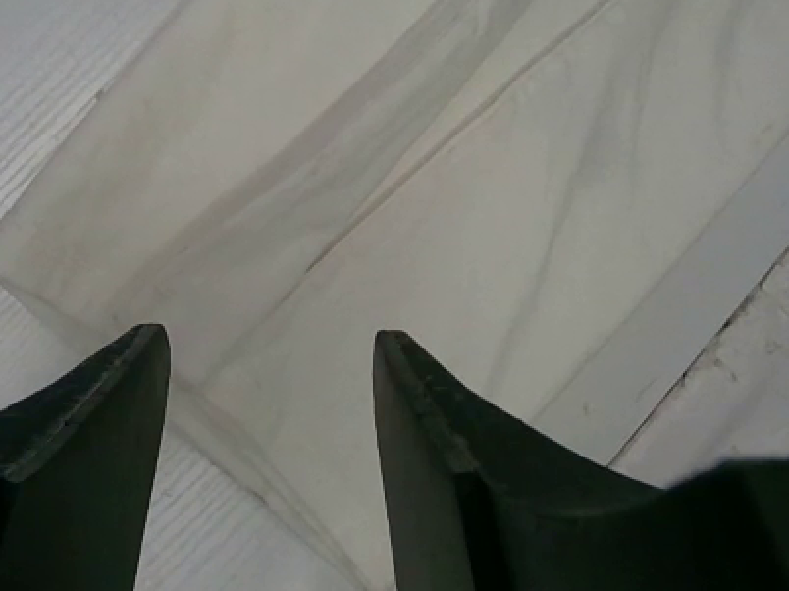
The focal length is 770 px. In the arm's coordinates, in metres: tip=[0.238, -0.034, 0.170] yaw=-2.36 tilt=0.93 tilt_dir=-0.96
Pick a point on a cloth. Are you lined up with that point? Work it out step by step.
Cloth: at (534, 10)
Where the gripper would land, going straight down: (193, 312)
Error right in the picture ≈ 0.144 m
Error up in the picture ≈ 0.130 m
Picture right, in the arm's axes = (cos(yaw), sin(yaw)) = (cos(-2.36), sin(-2.36)) = (-0.710, -0.704)
Picture up, in the arm's axes = (-sin(yaw), cos(yaw)) = (0.704, -0.710)
Move = error right × picture right + error up × picture up = 0.144 × (-0.710, -0.704) + 0.130 × (0.704, -0.710) = (-0.011, -0.194) m
Goal = tip + move = (0.238, -0.034) + (-0.011, -0.194) = (0.227, -0.228) m
Length of the move = √((-0.011)² + (-0.194)²) = 0.194 m
Lined up (within 0.02 m)? 0.194 ≥ 0.02, so no
